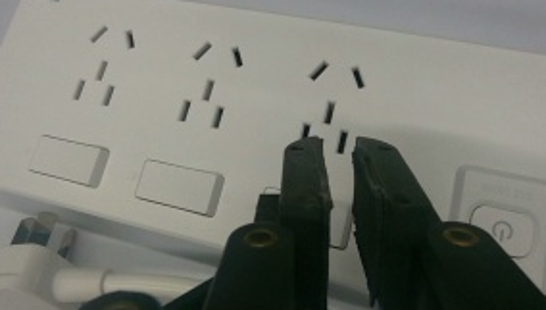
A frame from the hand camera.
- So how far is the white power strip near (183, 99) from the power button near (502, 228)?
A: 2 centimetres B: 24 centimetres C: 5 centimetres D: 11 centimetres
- D: 11 centimetres
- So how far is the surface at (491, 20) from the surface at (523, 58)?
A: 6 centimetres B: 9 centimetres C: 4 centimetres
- C: 4 centimetres
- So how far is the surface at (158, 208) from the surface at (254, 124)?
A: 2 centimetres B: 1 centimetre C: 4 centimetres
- C: 4 centimetres
